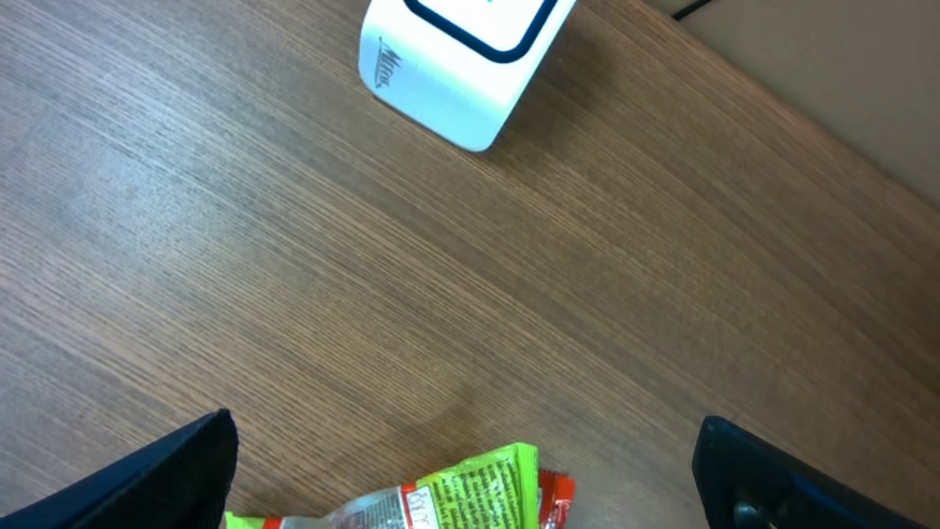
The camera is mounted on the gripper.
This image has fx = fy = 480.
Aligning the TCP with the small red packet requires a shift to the right.
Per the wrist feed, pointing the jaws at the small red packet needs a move down.
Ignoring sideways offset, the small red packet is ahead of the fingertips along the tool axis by 127 mm.
